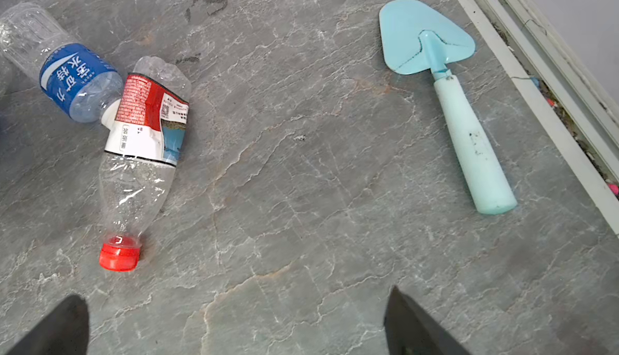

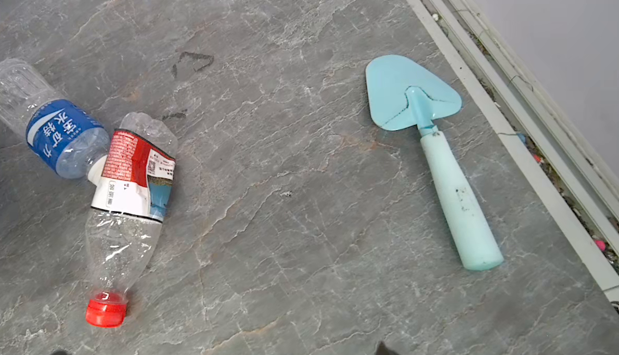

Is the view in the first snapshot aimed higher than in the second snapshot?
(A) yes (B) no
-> B
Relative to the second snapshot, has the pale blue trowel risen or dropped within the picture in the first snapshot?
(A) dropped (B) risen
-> B
